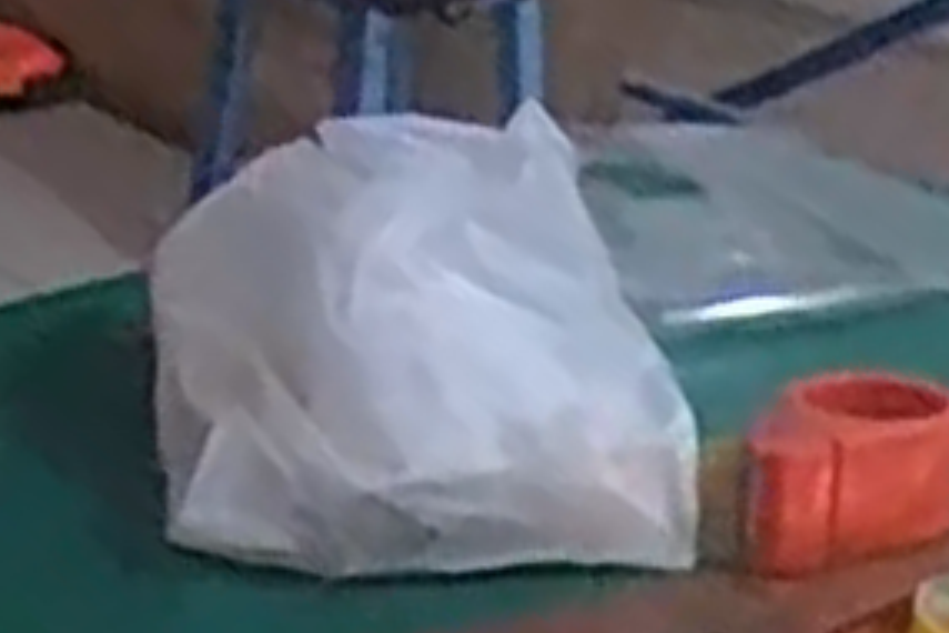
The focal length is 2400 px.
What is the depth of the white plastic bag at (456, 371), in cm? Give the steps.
Edge pixels: (154, 403), (691, 406)
True size: about 25.6 cm
Apparent size = sqrt((691 - 154)^2 + (406 - 403)^2) = 537 px
Distance from the camera = focal length * true size / apparent size = 2400 * 25.6 / 537 = 114.4 cm
